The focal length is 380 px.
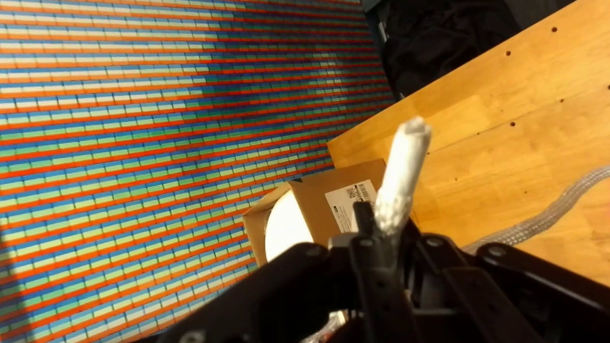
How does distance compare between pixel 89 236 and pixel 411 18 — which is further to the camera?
pixel 411 18

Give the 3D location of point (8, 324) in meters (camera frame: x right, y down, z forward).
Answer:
(-0.675, 0.349, 0.863)

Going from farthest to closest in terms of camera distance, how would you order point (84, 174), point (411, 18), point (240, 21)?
point (411, 18) > point (240, 21) > point (84, 174)

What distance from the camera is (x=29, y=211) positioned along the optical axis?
93.1 centimetres

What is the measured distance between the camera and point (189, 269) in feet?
3.594

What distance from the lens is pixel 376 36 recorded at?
183.6cm

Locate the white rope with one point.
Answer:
[404,167]

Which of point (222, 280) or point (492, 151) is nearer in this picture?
point (492, 151)

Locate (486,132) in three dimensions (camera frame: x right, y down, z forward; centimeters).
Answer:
(36.8, -7.8, 75.8)

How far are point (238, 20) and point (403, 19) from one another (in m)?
0.801

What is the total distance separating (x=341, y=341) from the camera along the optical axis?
8.6 centimetres

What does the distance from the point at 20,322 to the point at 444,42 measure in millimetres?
1733

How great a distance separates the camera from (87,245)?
97.8 centimetres

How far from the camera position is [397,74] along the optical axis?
1818 millimetres

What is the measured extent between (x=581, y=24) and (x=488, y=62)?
0.157 metres

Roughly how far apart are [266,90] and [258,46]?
0.174 meters

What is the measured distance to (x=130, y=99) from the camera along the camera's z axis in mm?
1120

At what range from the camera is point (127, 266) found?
3.332ft
